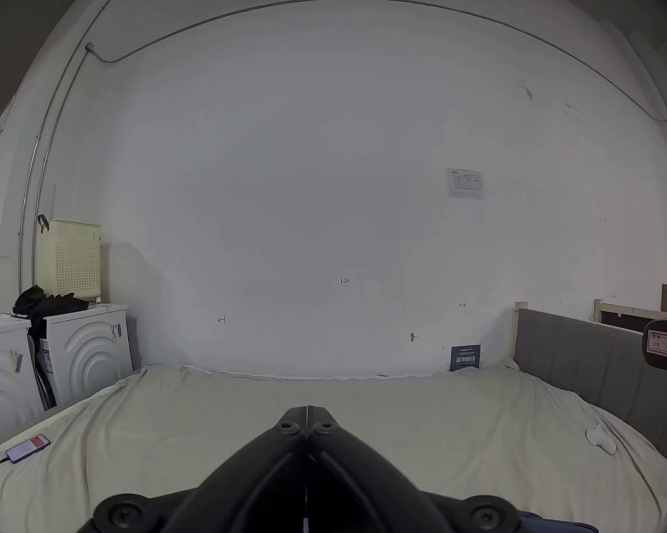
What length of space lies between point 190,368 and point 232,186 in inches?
38.48

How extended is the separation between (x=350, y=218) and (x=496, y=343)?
1033 mm

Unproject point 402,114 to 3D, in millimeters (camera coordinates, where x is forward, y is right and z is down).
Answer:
(1287, 398, -848)

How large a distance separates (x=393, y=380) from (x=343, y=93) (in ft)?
4.995

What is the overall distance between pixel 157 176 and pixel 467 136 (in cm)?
182.9

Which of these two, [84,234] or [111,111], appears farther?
[111,111]

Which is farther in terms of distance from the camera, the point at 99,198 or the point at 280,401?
the point at 99,198

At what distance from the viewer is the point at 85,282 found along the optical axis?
1.029m

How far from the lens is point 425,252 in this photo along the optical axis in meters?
1.257

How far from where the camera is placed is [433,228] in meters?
1.261

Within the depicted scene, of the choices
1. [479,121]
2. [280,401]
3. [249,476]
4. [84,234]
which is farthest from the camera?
[479,121]

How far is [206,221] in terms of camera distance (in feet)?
4.201

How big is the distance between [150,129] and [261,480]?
2003 mm

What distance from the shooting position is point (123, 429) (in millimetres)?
506

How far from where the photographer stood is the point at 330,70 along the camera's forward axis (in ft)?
4.277

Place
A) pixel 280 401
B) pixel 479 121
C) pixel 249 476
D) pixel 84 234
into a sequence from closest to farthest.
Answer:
pixel 249 476
pixel 280 401
pixel 84 234
pixel 479 121

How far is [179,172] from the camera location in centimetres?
129.9

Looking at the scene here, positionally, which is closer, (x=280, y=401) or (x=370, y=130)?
(x=280, y=401)

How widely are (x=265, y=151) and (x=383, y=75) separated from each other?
853 mm

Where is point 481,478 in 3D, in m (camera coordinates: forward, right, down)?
(0.410, 0.367, 0.473)

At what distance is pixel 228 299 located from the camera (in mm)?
1259

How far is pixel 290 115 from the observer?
1.295 metres

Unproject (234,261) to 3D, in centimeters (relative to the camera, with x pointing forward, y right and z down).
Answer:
(126.8, -50.0, -3.2)
